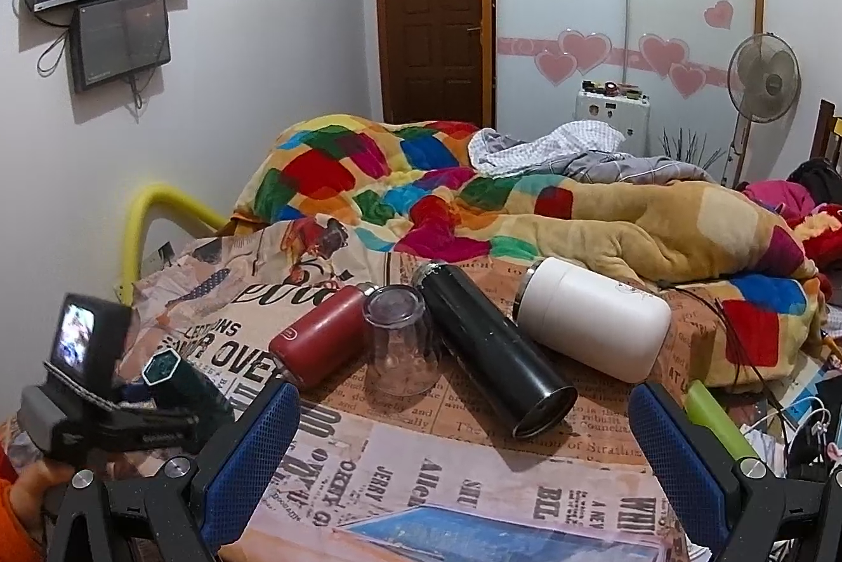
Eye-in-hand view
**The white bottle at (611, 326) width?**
7.9cm

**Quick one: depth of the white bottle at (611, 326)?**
31.1cm

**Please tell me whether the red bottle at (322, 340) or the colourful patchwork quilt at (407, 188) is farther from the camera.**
the colourful patchwork quilt

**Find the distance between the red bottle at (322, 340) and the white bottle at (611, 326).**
25.5cm

